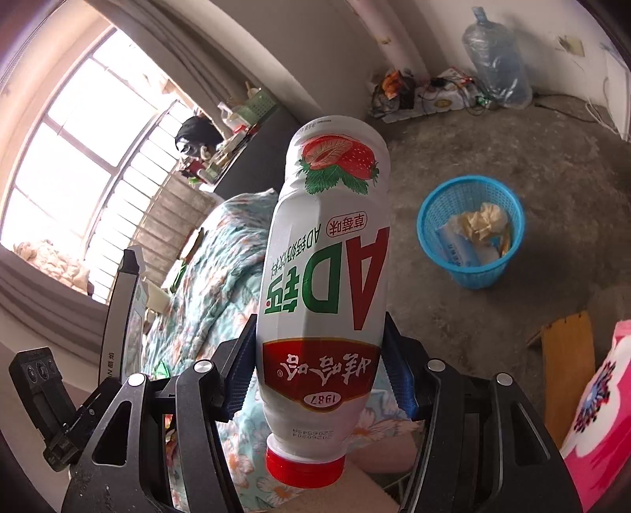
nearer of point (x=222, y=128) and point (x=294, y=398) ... point (x=294, y=398)
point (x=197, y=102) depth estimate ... 39.2 inches
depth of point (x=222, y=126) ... 44.6 inches
